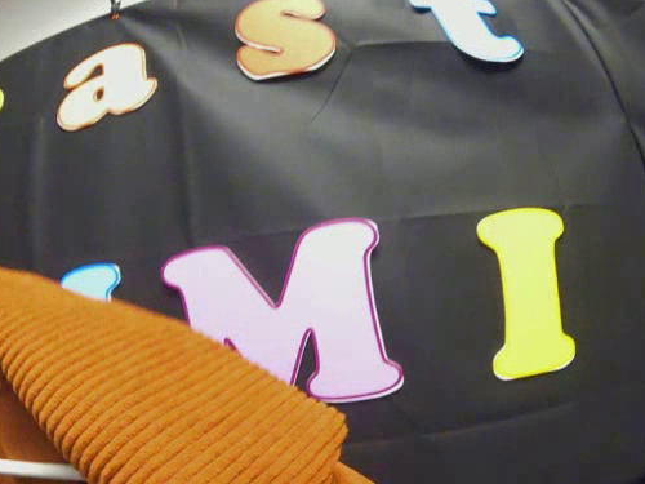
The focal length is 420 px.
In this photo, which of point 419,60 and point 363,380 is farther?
point 419,60

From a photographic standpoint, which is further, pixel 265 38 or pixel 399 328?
pixel 265 38

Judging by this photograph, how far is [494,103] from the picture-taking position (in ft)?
2.173

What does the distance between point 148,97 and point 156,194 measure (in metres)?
0.240

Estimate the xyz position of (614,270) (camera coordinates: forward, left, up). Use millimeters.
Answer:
(572, -505, -30)

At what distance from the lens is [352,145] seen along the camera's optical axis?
653mm

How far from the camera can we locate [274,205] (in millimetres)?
628

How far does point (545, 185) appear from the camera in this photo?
24.06 inches

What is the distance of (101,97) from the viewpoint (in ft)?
2.313

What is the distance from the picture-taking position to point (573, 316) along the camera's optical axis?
1.845ft

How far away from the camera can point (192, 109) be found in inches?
26.87

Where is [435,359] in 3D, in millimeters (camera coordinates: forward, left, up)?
(561, -169, -188)

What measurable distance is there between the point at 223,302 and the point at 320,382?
198 millimetres

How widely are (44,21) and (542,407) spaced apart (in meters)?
1.606

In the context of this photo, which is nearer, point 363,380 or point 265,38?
point 363,380

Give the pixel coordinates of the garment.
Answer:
(167, 430)

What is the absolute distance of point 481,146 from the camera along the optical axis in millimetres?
637

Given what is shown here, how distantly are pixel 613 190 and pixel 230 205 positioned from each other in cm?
67.7
